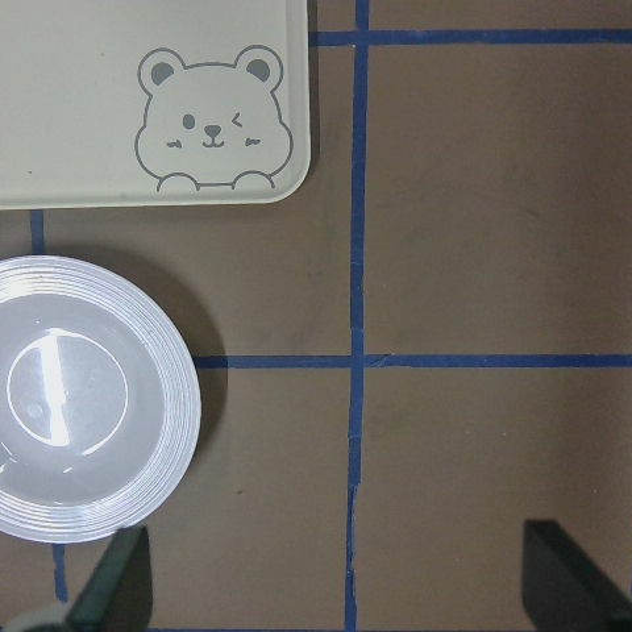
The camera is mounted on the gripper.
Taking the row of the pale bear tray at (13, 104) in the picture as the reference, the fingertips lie below it.
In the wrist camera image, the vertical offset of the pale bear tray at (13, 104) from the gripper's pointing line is 0.186 m up.
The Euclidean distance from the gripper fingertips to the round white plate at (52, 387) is 0.378 m.
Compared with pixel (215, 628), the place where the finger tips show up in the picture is higher.
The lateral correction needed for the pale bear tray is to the left.
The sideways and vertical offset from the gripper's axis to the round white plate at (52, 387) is 0.199 m left and 0.028 m down.
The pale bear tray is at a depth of 0.446 m.
